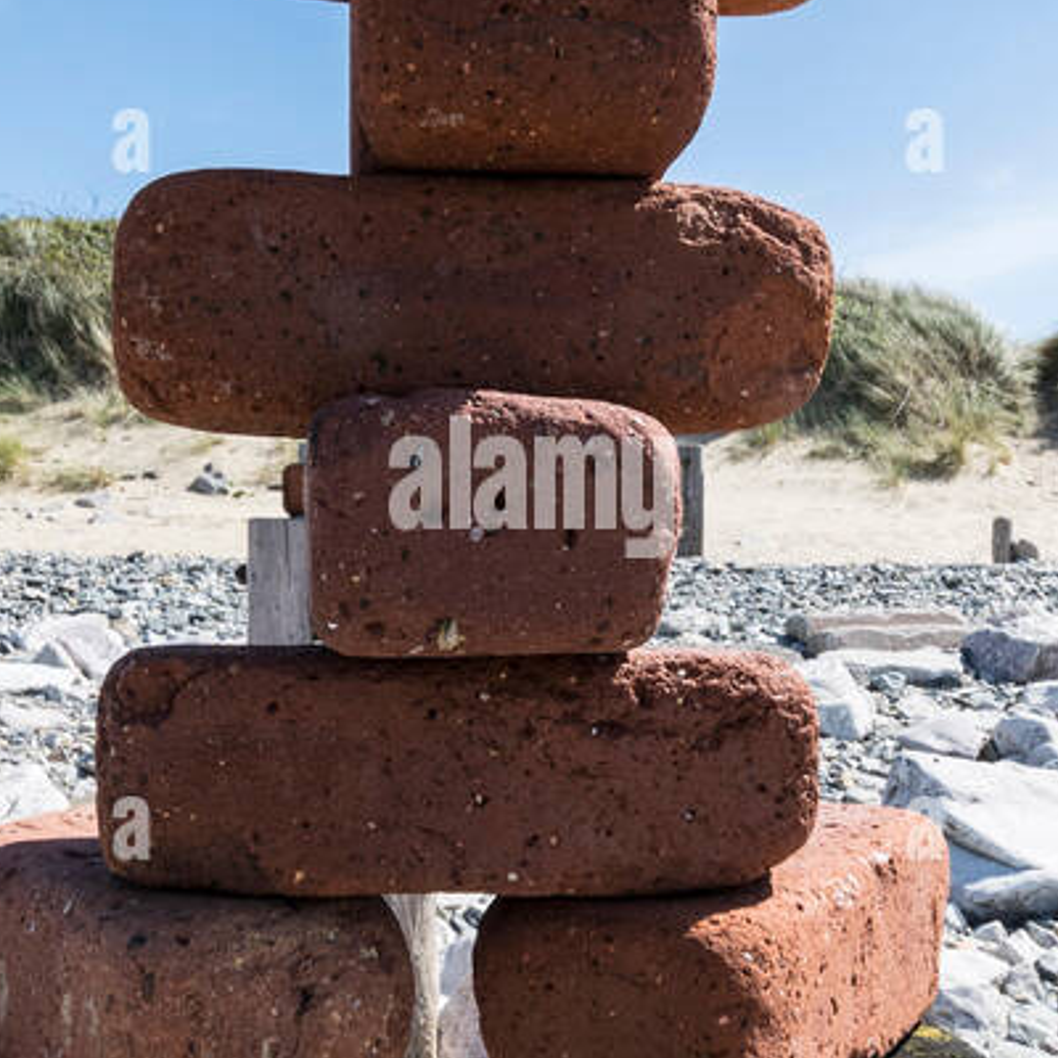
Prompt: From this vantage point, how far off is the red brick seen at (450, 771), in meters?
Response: 0.602 m

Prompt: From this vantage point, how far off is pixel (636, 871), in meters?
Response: 0.605 m

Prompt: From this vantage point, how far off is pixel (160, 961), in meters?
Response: 0.557 m

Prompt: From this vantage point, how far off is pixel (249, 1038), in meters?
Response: 0.558 m

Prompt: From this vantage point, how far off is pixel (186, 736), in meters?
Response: 0.597 m

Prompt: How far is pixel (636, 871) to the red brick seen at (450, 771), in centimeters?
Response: 6.3 cm

